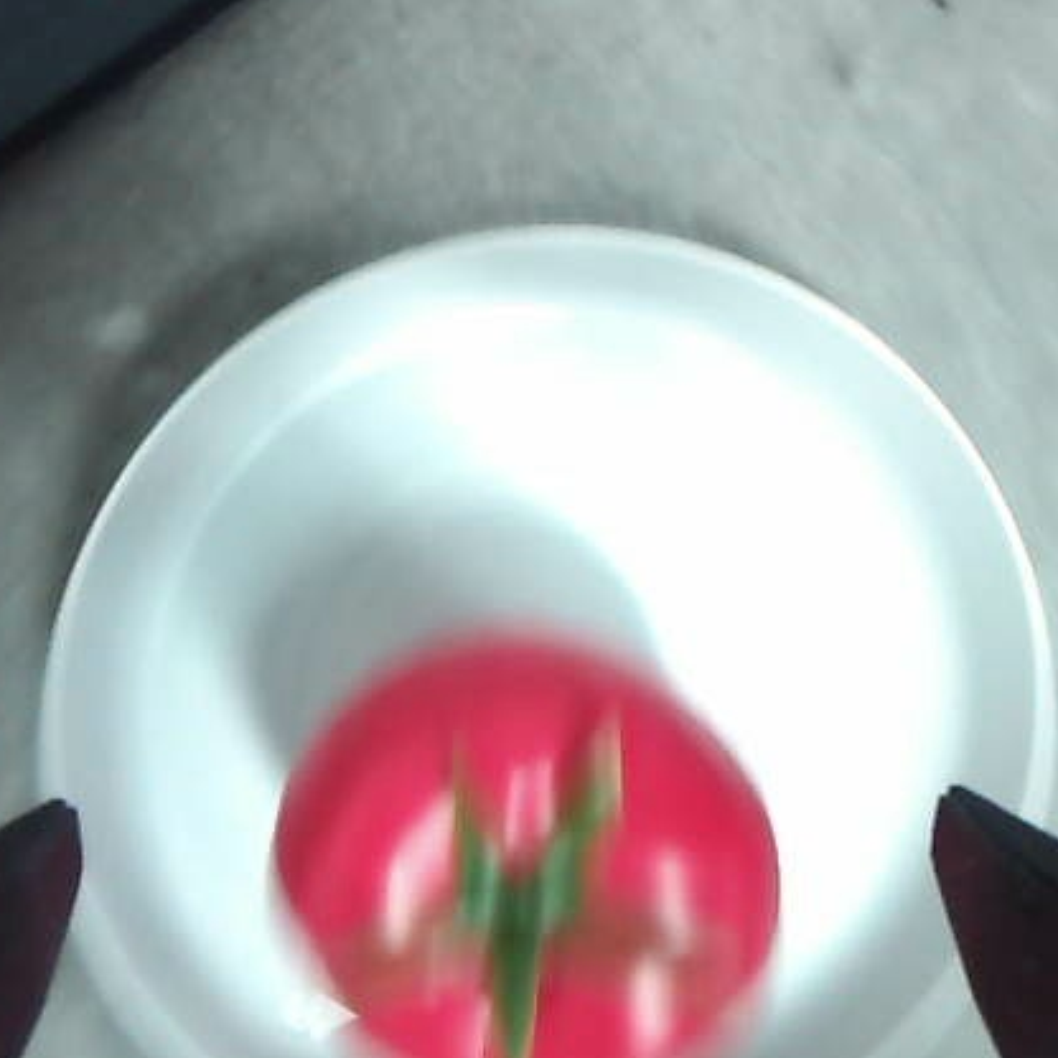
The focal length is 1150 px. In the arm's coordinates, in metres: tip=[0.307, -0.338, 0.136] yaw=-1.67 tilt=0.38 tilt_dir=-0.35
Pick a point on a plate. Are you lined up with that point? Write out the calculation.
Plate: at (695, 471)
Going straight down, the gripper lands at: (491, 758)
Error right in the image ≈ 0.045 m
Error up in the image ≈ 0.045 m
Image right, in the arm's axes = (cos(yaw), sin(yaw)) = (cos(-1.67), sin(-1.67)) = (-0.099, -0.995)
Image up, in the arm's axes = (-sin(yaw), cos(yaw)) = (0.995, -0.099)
Move = error right × image right + error up × image up = 0.045 × (-0.099, -0.995) + 0.045 × (0.995, -0.099) = (0.040, -0.049) m
New position = tip + move = (0.307, -0.338) + (0.040, -0.049) = (0.347, -0.387) m
Distance to move = √(0.040² + (-0.049)²) = 0.063 m
Lined up (within 0.02 m)? 0.063 ≥ 0.02, so no
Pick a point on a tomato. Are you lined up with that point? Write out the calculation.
Tomato: at (530, 883)
Going straight down, the gripper lands at: (491, 758)
Error right in the image ≈ 0.006 m
Error up in the image ≈ -0.018 m
Image right, in the arm's axes = (cos(yaw), sin(yaw)) = (cos(-1.67), sin(-1.67)) = (-0.099, -0.995)
Image up, in the arm's axes = (-sin(yaw), cos(yaw)) = (0.995, -0.099)
Move = error right × image right + error up × image up = 0.006 × (-0.099, -0.995) + (-0.018) × (0.995, -0.099) = (-0.019, -0.004) m
New position = tip + move = (0.307, -0.338) + (-0.019, -0.004) = (0.288, -0.342) m
Distance to move = √((-0.019)² + (-0.004)²) = 0.019 m
Lined up (within 0.02 m)? 0.019 < 0.02, so yes
